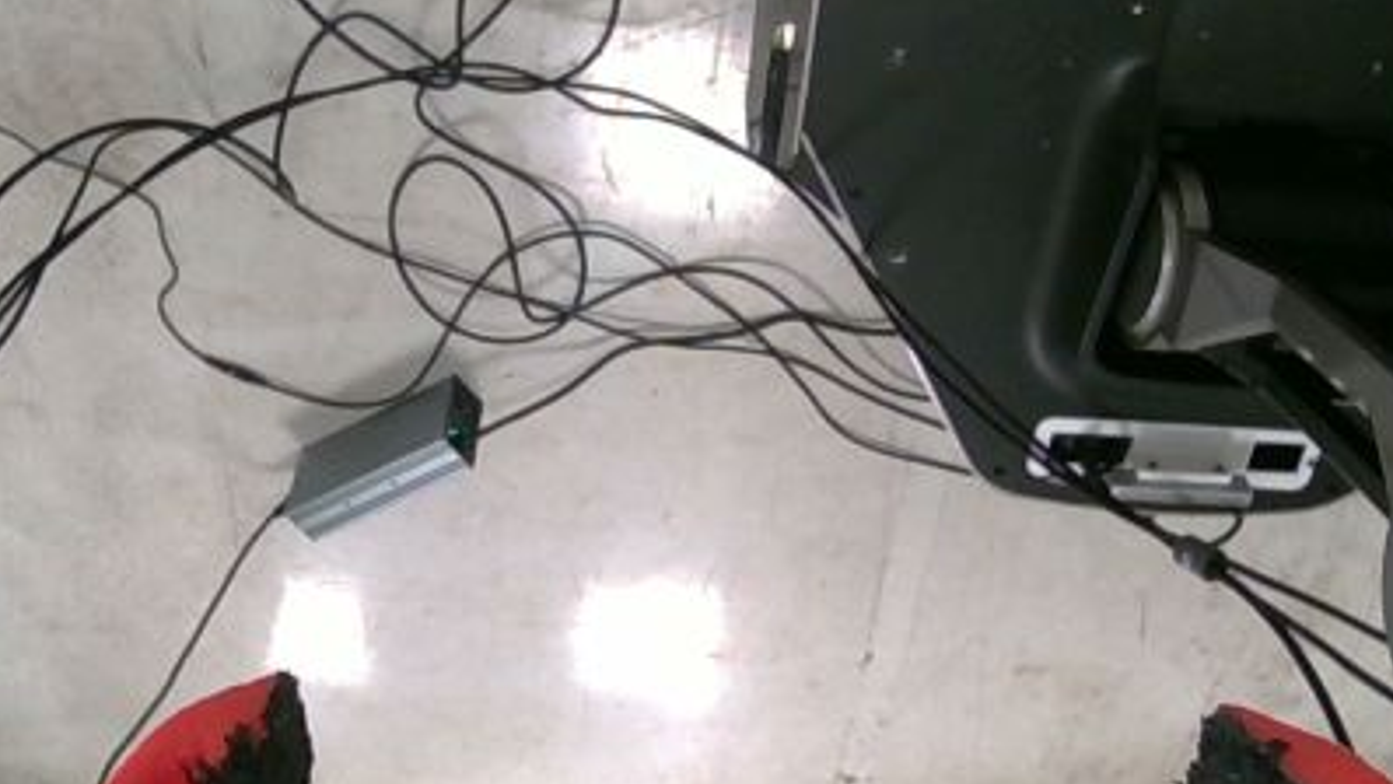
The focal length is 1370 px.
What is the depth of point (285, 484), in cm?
150.0
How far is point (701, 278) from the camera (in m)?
1.308
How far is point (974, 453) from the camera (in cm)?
99.1
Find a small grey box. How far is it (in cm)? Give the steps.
Location: (411, 442)
Edge pixels: (284, 503), (481, 411)
Size in the image = sqrt((481 - 284)^2 + (503 - 411)^2) = 217 px
Real size: about 22.1 cm
Depth = focal length * real size / size in the image = 1370 * 22.1 / 217 = 139.5 cm
